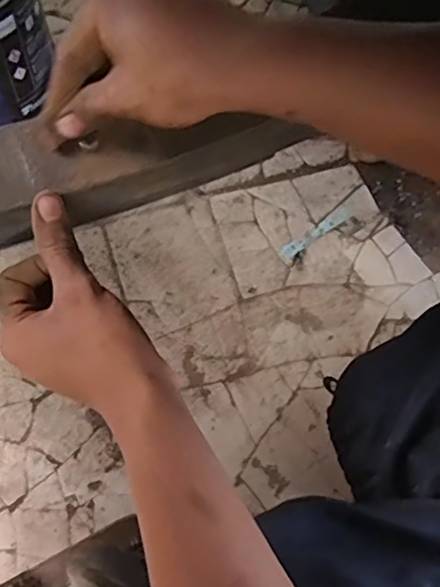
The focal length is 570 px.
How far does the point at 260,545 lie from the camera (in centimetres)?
29.5

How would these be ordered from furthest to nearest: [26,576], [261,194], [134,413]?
1. [261,194]
2. [26,576]
3. [134,413]

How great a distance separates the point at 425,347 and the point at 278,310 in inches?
6.65

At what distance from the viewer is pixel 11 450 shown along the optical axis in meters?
0.52

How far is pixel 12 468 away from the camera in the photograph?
51.3 centimetres

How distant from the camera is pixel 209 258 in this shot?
0.62m

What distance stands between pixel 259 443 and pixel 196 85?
347 millimetres

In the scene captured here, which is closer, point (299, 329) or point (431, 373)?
point (431, 373)

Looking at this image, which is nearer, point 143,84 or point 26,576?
point 143,84

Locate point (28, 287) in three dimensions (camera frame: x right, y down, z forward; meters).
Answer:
(-0.116, -0.004, 0.339)

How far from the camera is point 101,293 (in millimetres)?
319

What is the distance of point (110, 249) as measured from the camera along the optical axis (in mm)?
620

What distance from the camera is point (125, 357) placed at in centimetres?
30.2

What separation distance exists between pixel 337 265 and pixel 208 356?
172mm

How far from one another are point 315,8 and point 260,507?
0.59 meters

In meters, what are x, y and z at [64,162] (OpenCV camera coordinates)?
(-0.098, -0.082, 0.363)

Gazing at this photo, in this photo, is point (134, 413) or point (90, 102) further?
point (90, 102)

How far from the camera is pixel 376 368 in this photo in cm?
49.2

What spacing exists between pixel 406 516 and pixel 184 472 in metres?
0.20

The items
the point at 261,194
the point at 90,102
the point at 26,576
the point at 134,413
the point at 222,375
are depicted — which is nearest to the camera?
the point at 134,413

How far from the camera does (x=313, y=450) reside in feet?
1.78

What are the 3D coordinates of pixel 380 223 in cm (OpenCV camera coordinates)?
(17.3, -7.4, 66.0)

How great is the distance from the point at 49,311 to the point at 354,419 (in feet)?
0.94
